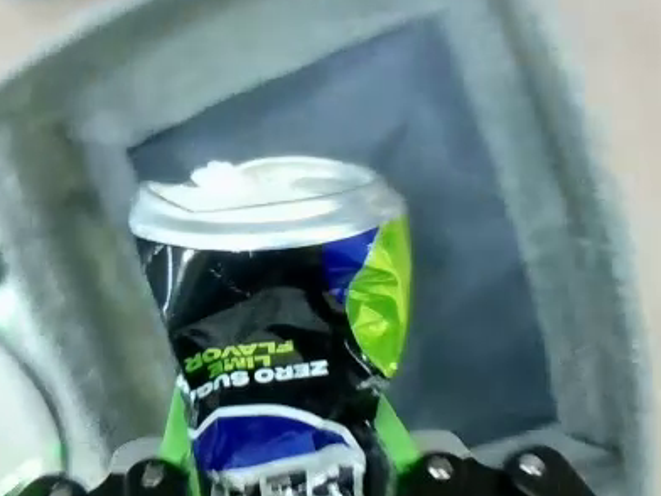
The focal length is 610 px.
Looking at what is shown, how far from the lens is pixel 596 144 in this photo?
0.180m

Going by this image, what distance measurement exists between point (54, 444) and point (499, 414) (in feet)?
1.305

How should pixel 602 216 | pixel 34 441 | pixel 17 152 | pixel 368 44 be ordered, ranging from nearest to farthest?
pixel 602 216 → pixel 17 152 → pixel 368 44 → pixel 34 441

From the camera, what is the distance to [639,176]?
0.862ft

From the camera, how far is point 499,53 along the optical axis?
242 mm

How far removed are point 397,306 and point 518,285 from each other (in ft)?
0.568

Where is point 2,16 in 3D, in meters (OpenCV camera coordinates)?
(-0.181, -0.131, 0.290)

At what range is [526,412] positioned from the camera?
0.959ft

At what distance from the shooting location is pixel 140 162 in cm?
29.0

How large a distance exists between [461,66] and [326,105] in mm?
63

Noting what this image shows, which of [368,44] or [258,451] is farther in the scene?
[368,44]

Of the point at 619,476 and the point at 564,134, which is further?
the point at 619,476

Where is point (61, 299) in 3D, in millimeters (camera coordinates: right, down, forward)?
(-111, 22, 235)

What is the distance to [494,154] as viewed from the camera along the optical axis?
26.1 cm

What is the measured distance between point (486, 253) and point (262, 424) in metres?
0.183

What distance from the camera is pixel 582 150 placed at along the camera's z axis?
0.618 feet

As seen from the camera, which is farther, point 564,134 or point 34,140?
point 34,140

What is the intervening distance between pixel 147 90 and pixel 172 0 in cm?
6.8

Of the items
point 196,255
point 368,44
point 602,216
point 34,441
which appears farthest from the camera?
point 34,441

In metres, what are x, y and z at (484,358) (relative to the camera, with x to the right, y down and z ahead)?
(0.076, 0.053, 0.289)

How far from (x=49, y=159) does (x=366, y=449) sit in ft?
0.705

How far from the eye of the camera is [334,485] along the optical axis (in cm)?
11.6

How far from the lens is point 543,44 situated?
186 millimetres
